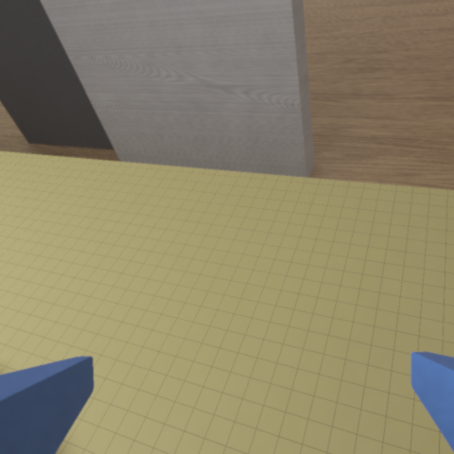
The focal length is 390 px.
How far ahead along the tool axis is the spot at pixel (318, 403) from the TCP?
=> 99 mm
Relative to the gripper, how far over to the left or right is the spot at pixel (90, 219)?
=> left: 149 mm
Aligning with the spot at pixel (318, 403). Lateral correction? Vertical correction?
=> right: 37 mm, then down: 61 mm
What's the planar correction from the current tool axis to the spot at pixel (108, 183)?
=> left: 146 mm, then up: 71 mm
Ignoring left-right and up-down, how far ahead of the fingers along the approach axis is the spot at pixel (108, 183)?
=> 291 mm
